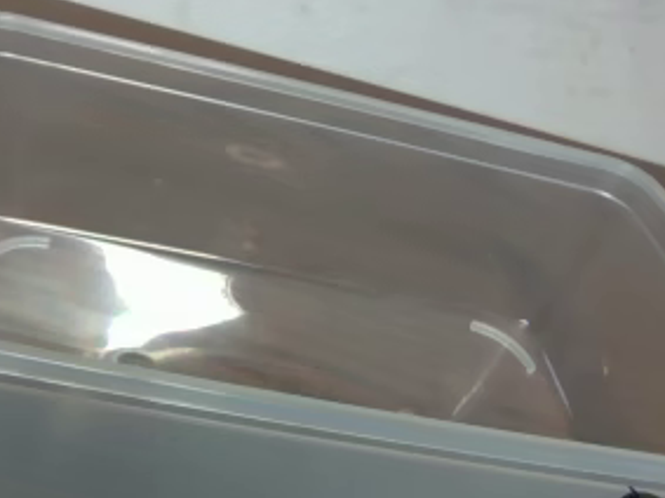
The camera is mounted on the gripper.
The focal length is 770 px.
Q: Tell me the distance from the camera to the surface at (565, 351). Answer in meters. Round it. Format: JSON
A: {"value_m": 0.39}
Q: Determine whether the surface at (407, 130) is positioned at a distance of less than 0.22 m from the camera. Format: JSON
A: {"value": false}
Q: Work out whether the surface at (348, 146) or the surface at (207, 388) is the more distant one. Format: JSON
A: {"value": "surface at (348, 146)"}
